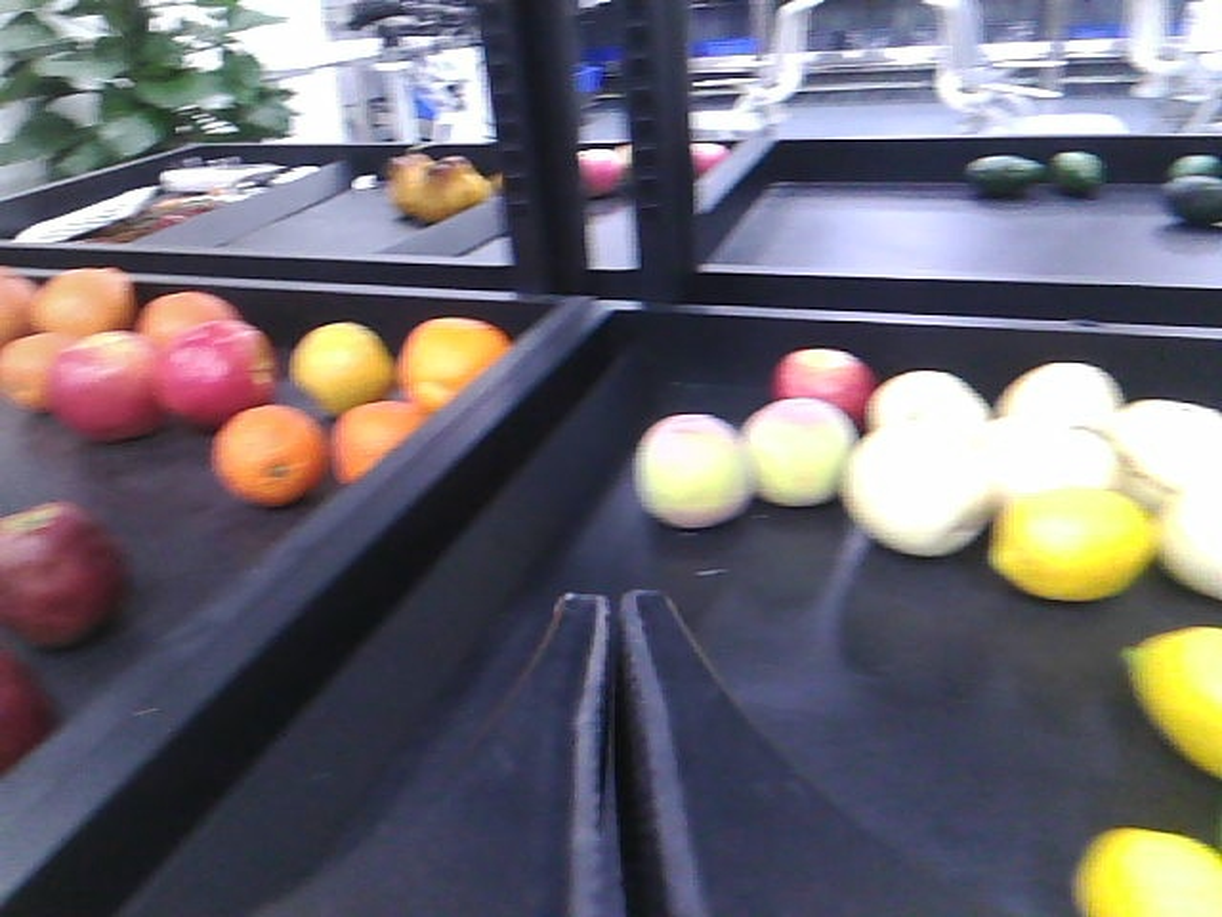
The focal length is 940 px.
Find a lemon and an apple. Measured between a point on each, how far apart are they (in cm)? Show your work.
Lemon: pixel (1072, 543), depth ~ 53.2 cm
Apple: pixel (62, 562), depth ~ 55.5 cm
Offset in the image plane ~ 57.7 cm
Depth offset = 55.5 - 53.2 = 2.3 cm
Distance = sqrt(offset in the image plane**2 + depth offset**2) = sqrt(57.7**2 + 2.3**2) = 57.7 cm
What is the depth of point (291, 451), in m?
0.695
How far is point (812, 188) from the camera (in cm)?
155.3
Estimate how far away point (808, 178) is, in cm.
158.6
